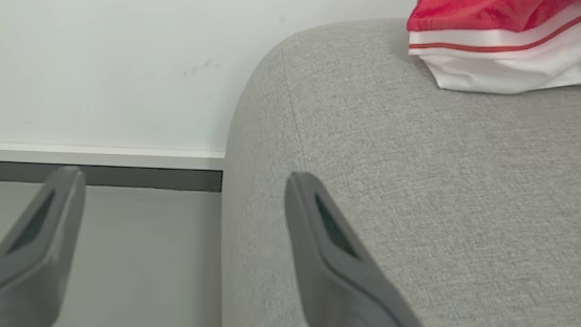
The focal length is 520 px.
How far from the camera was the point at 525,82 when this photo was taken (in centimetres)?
34.3

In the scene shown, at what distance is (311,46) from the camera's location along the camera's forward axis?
1.469ft

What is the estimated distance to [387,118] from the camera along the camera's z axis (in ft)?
1.125

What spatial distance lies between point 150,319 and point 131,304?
32mm

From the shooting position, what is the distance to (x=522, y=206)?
0.904 feet

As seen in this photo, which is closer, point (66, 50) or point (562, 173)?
point (562, 173)

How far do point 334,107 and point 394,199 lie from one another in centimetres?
10.1

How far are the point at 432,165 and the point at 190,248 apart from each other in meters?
0.458

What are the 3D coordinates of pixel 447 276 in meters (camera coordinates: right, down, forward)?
(0.069, 0.051, 0.247)

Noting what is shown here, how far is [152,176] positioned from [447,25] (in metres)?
0.515

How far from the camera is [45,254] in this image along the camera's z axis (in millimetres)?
78

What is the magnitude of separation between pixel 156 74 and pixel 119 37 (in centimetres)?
7.0

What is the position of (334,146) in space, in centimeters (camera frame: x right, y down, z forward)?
(2.6, -1.1, 33.5)

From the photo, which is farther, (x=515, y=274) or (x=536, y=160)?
(x=536, y=160)

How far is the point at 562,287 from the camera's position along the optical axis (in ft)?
0.784

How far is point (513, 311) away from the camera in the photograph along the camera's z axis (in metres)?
0.231

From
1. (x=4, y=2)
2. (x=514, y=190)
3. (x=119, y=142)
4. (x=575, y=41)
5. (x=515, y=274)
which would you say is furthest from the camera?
(x=119, y=142)

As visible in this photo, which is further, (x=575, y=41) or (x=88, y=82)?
(x=88, y=82)

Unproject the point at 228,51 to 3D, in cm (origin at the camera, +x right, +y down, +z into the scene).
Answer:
(-8.1, -14.4, 64.6)

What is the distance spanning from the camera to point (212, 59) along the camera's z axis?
0.649 m

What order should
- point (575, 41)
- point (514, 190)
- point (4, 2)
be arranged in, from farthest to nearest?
1. point (4, 2)
2. point (575, 41)
3. point (514, 190)

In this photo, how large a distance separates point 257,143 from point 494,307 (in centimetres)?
21.4

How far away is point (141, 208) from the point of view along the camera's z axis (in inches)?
28.95
